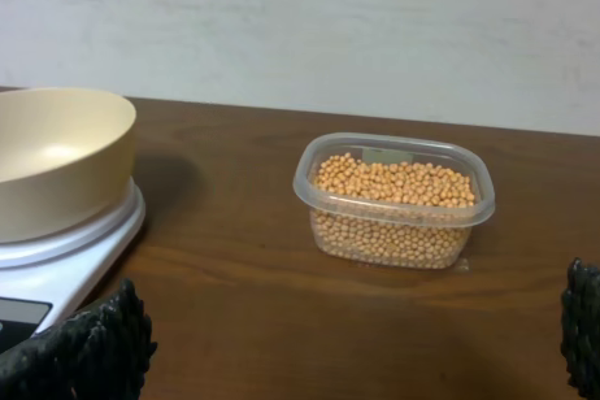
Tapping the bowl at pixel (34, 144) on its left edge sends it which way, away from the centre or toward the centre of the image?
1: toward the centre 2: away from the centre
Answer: 1
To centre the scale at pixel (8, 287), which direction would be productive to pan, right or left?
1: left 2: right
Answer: 1
